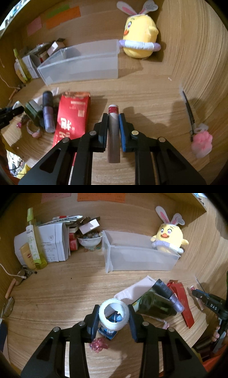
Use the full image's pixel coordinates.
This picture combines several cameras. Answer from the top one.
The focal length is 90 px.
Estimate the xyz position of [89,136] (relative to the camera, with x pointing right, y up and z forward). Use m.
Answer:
(-0.021, -0.039, 0.072)

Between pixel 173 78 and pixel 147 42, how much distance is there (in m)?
0.14

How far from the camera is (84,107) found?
0.460 ft

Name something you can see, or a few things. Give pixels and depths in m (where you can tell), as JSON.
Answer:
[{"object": "slim tube", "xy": [113, 132], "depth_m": 0.100}, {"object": "clear bin", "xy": [79, 66]}]

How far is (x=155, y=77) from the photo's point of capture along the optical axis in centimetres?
22.0

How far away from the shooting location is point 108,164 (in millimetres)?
96

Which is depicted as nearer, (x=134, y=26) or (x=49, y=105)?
(x=49, y=105)

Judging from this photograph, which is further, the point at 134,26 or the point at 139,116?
the point at 134,26

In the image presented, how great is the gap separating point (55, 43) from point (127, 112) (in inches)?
16.46

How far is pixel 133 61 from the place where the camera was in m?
0.30

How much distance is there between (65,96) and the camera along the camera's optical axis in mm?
146

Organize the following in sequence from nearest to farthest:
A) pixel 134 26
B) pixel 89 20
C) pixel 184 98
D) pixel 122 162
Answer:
pixel 122 162, pixel 184 98, pixel 134 26, pixel 89 20

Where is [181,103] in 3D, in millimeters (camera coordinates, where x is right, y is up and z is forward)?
(153, -21, 152)

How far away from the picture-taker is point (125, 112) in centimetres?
15.7

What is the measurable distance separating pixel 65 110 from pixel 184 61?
11.32 inches

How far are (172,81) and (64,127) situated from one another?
0.905ft

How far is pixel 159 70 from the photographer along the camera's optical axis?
0.24 metres

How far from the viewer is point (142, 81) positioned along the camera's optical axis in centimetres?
21.4
